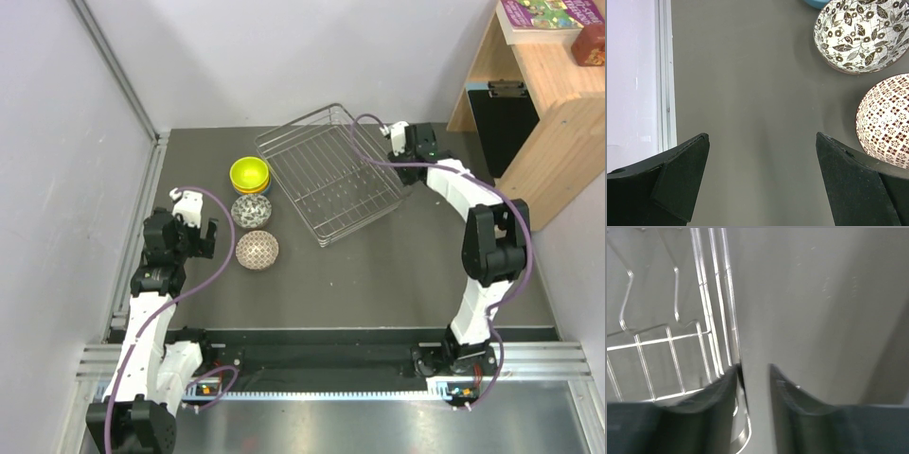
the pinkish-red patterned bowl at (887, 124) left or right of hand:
right
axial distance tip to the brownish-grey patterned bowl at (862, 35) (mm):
186
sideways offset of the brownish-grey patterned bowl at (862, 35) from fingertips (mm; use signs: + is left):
-150
